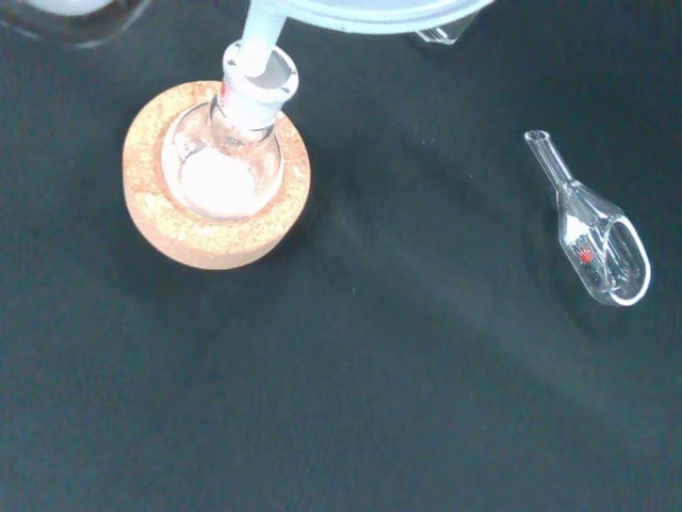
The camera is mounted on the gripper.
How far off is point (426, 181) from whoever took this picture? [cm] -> 34.2 centimeters
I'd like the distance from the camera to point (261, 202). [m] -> 0.279 meters
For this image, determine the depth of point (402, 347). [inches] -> 12.5 inches
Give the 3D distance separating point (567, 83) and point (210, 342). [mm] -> 257 millimeters
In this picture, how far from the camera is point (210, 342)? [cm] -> 28.8 centimeters
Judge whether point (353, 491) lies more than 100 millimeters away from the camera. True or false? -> True
